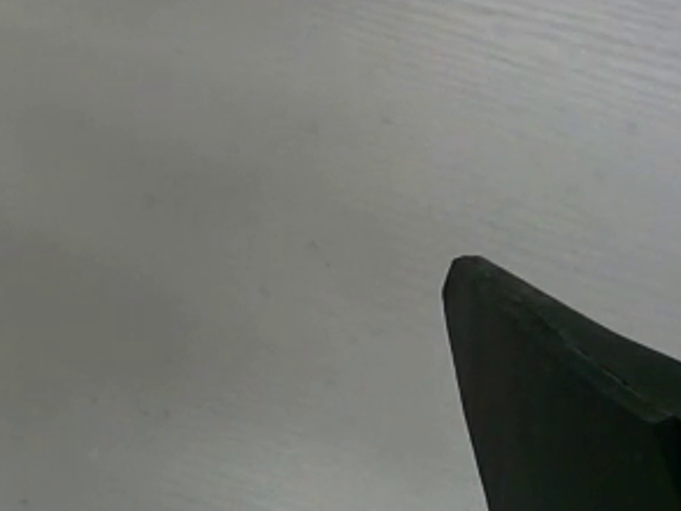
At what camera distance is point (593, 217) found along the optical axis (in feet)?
0.91

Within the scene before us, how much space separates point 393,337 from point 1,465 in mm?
134

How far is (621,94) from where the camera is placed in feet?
0.88

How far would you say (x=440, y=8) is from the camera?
265 mm

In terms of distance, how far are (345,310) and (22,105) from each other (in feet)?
0.39

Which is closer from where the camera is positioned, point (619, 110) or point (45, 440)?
point (619, 110)

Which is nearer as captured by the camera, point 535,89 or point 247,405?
point 535,89

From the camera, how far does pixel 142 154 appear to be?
0.901ft

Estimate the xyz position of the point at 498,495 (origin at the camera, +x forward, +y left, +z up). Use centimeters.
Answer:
(13.2, -2.1, -3.2)

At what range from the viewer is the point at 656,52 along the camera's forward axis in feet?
0.88

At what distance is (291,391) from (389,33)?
0.11 m

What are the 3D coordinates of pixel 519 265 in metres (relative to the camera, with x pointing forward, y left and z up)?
(0.280, -0.051, -0.002)

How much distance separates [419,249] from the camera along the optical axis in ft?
0.92

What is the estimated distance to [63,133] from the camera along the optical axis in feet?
0.90

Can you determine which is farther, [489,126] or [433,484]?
[433,484]

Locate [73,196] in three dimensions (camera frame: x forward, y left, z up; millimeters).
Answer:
(277, 83, 18)

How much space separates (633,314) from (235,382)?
119 mm

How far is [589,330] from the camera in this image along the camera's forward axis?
0.375 ft

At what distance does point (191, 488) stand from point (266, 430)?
1.23 inches

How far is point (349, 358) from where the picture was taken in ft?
0.94

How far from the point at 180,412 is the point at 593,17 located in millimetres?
170
